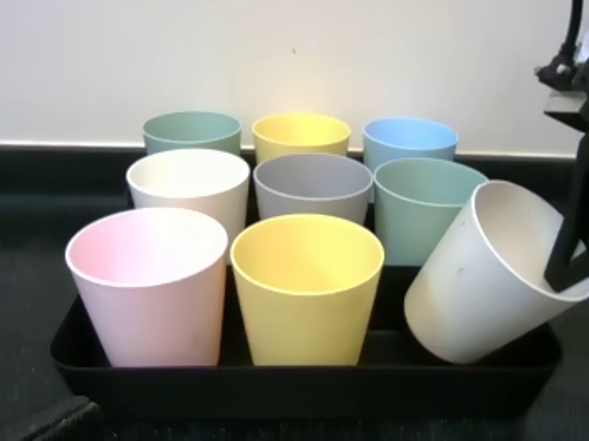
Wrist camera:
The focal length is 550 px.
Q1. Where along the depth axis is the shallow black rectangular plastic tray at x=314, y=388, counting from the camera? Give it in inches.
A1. Around 10.7 inches

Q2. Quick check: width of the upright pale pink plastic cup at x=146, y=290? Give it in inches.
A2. Around 2.6 inches

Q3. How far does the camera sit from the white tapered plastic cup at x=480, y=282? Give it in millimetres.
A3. Around 246 millimetres

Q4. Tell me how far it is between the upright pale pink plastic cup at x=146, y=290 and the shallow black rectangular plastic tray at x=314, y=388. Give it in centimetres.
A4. Around 9.4 centimetres

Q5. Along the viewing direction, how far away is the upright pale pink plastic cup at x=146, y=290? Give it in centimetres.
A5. Around 23.7 centimetres

